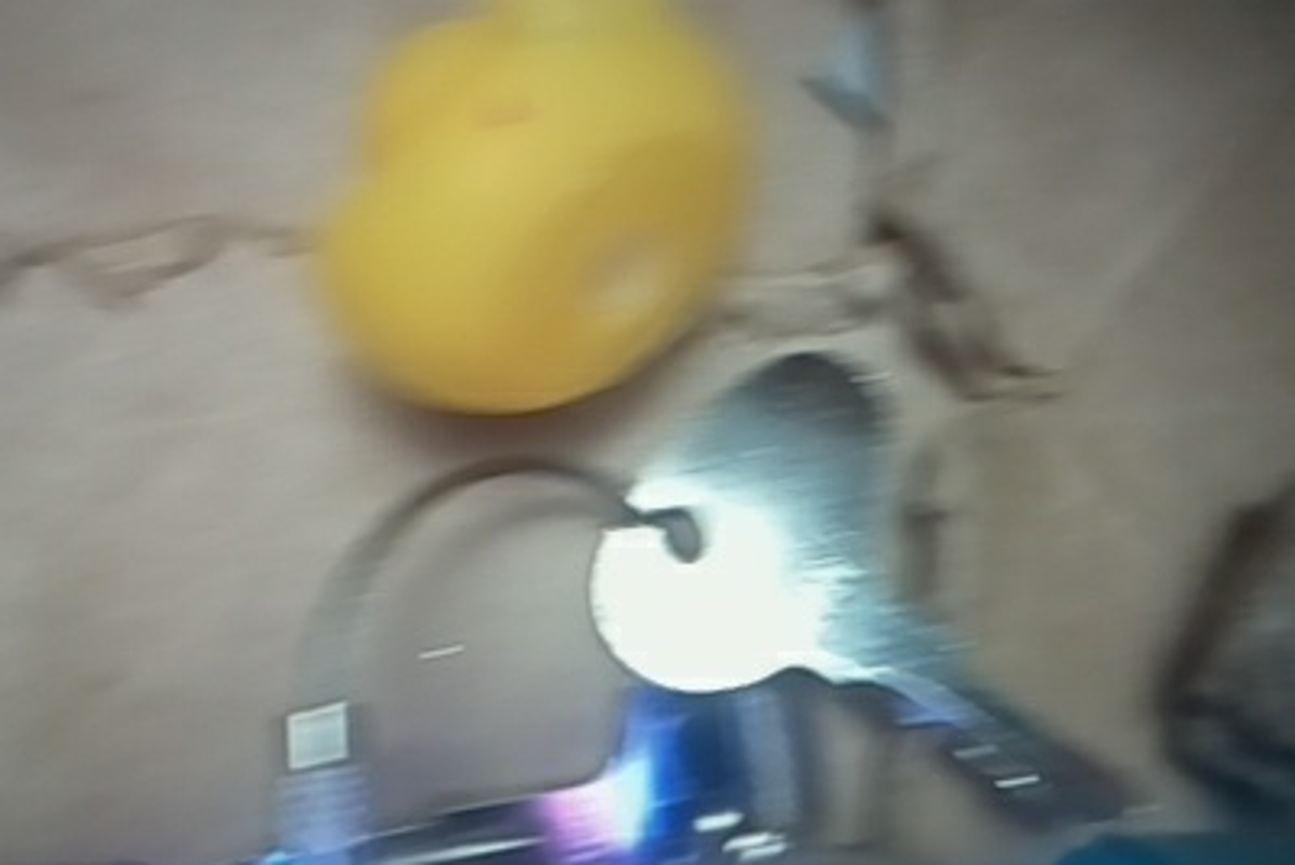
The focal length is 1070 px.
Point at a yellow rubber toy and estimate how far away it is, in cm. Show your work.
Position in the image: (535, 231)
Edge pixels: (361, 361), (699, 36)
Size in pixels = √((699 − 361)² + (361 − 36)²) = 469 px
Physical size ≈ 3.2 cm
Depth = focal length × physical size ÷ size in pixels = 1070 × 3.2 ÷ 469 = 7.3 cm
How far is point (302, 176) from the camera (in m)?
0.09
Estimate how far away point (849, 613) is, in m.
0.10
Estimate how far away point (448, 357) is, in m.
0.07
